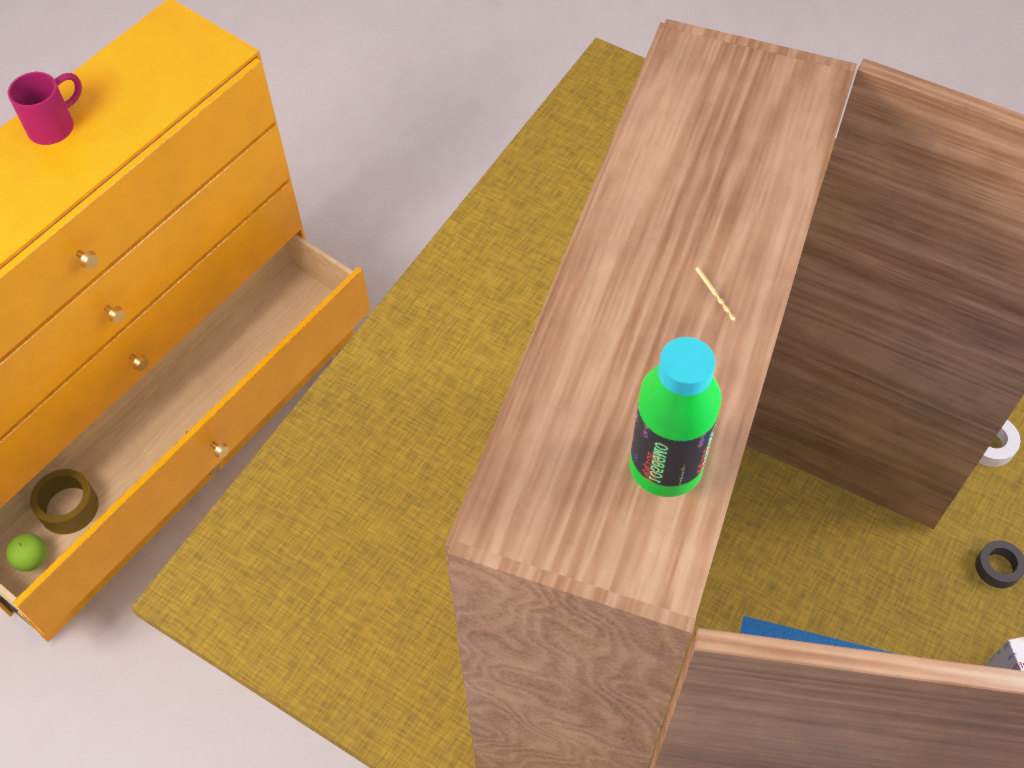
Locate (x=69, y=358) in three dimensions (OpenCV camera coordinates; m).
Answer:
(-0.685, -0.039, 1.921)

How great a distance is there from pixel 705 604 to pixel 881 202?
20.56 inches

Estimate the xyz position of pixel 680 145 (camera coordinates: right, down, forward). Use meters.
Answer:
(0.125, -0.177, 0.922)

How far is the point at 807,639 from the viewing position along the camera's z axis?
135.7cm

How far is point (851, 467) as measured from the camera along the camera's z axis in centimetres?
140.4

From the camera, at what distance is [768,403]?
54.54 inches

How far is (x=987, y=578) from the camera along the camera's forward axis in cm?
138.2

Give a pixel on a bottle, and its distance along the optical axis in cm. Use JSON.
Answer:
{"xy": [675, 419], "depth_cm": 69.5}

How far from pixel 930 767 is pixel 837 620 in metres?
0.523

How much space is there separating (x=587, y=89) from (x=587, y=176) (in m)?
0.163

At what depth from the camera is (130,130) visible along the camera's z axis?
6.014 ft

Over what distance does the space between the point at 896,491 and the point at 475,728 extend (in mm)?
593

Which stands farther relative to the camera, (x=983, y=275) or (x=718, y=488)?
(x=983, y=275)

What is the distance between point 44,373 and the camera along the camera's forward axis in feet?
6.204

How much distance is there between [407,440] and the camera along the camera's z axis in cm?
149.1

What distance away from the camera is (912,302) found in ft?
3.735

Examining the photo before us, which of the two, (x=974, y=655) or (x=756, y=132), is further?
(x=974, y=655)

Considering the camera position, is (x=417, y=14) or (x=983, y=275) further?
(x=417, y=14)
